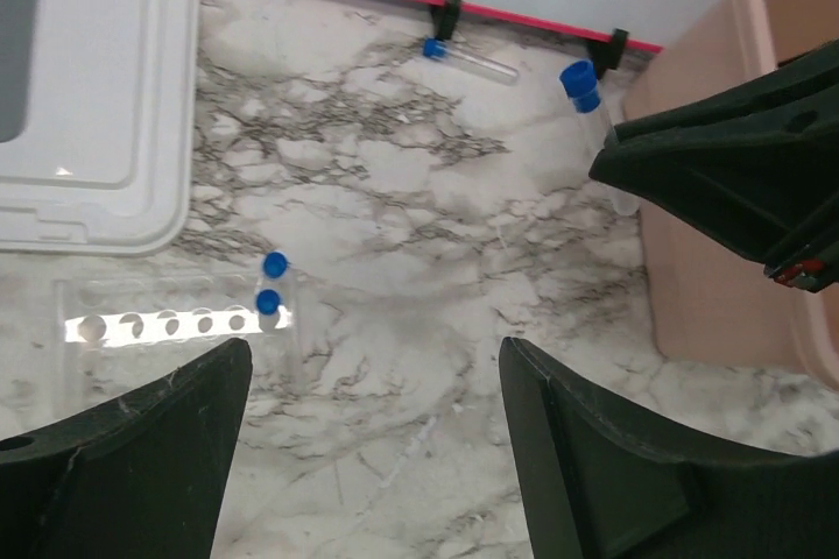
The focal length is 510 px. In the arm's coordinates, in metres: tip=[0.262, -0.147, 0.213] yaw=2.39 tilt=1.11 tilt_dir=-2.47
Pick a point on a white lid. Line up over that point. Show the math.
White lid: pixel (72, 189)
Where the gripper would land: (300, 376)
Offset right in the picture ≈ -0.142 m
Offset up in the picture ≈ 0.110 m
Picture right, in the arm's axes = (cos(yaw), sin(yaw)) = (cos(2.39), sin(2.39)) = (-0.731, 0.683)
Picture up, in the arm's axes = (-sin(yaw), cos(yaw)) = (-0.683, -0.731)
Move = offset right · picture right + offset up · picture up = -0.142 · (-0.731, 0.683) + 0.110 · (-0.683, -0.731) = (0.029, -0.177) m
Goal = tip + move = (0.262, -0.147) + (0.029, -0.177) = (0.291, -0.324) m
Distance to move = √(0.029² + (-0.177)²) = 0.179 m
Lined up already (within 0.02 m)? 0.179 ≥ 0.02, so no
